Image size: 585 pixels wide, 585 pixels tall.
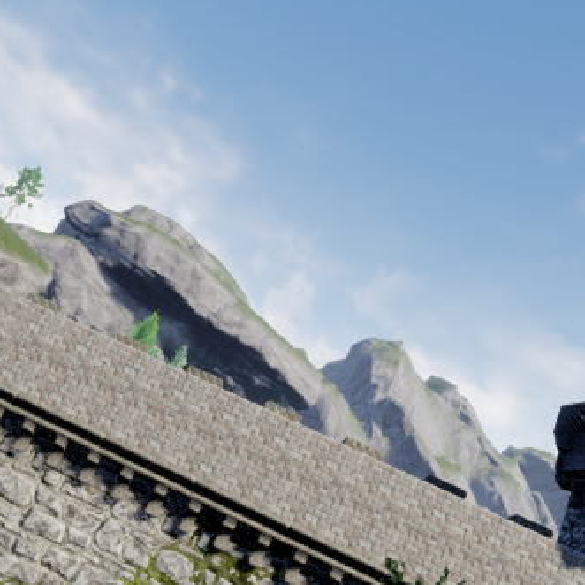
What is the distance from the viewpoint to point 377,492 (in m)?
15.1

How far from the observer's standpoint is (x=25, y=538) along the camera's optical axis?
13.6 m

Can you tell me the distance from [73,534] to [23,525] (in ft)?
4.42

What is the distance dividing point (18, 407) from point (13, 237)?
5608 cm

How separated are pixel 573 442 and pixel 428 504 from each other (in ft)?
37.3

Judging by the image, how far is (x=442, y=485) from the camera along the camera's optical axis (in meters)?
19.7

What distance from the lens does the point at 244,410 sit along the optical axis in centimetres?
1519

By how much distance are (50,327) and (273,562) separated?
8809 millimetres

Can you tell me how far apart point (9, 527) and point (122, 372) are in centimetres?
507

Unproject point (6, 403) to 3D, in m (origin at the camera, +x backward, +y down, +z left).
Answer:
(-14.23, 3.06, 7.86)

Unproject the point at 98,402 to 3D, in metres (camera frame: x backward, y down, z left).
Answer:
(-14.59, 3.02, 5.36)

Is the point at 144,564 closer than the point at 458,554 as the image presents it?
Yes

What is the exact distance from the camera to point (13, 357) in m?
14.6

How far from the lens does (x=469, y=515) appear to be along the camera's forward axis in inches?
601

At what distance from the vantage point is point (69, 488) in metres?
14.2

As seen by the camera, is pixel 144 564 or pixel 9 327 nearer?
pixel 144 564

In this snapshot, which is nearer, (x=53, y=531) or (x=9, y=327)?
(x=53, y=531)

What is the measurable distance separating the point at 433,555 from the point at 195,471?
647cm

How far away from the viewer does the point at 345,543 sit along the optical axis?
1448cm

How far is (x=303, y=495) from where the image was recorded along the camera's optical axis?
14695 mm

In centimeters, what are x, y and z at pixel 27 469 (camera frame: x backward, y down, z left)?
(-1414, 484, 726)
